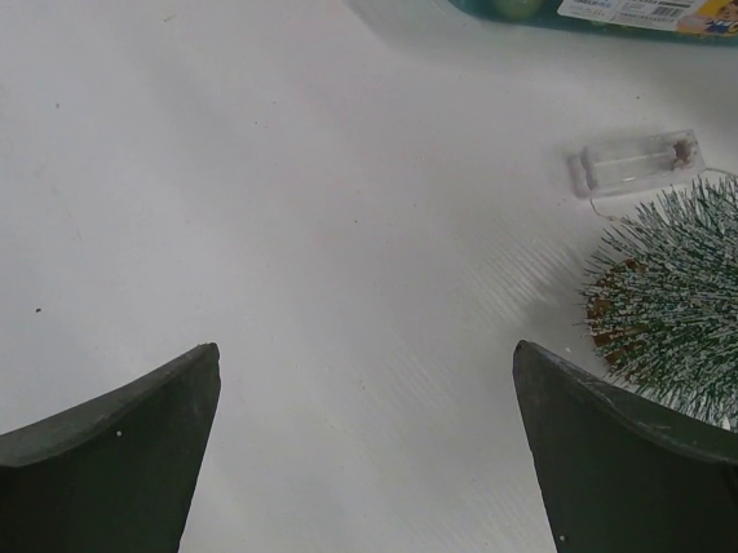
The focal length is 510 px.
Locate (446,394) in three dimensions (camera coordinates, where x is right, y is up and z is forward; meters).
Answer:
(0.051, -0.077, 0.326)

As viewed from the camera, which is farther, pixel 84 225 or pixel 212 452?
pixel 84 225

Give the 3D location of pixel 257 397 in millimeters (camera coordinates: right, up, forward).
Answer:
(-73, -79, 329)

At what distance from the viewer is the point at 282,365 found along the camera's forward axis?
33.4 centimetres

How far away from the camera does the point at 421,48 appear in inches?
15.27

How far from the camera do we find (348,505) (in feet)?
1.02

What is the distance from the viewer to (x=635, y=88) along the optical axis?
375mm

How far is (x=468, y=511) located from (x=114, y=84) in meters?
0.40

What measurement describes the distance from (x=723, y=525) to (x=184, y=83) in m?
0.41

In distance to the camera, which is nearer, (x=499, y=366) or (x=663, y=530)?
(x=663, y=530)

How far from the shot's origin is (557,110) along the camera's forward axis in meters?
0.37

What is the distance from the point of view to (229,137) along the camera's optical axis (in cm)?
37.5

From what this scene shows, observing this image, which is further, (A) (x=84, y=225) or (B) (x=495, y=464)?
(A) (x=84, y=225)

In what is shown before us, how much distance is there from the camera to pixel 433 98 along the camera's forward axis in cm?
37.8

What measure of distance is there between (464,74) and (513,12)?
5.3 centimetres

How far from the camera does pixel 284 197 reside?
0.36m

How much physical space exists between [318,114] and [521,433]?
0.27m

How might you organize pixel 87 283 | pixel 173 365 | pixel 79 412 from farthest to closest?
pixel 87 283 > pixel 173 365 > pixel 79 412

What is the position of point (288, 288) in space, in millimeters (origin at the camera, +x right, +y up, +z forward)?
(-55, -9, 347)

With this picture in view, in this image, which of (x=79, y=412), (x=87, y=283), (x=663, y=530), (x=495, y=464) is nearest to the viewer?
(x=663, y=530)

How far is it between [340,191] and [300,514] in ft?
0.71

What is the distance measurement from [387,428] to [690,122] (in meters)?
0.31

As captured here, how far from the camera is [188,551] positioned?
308mm
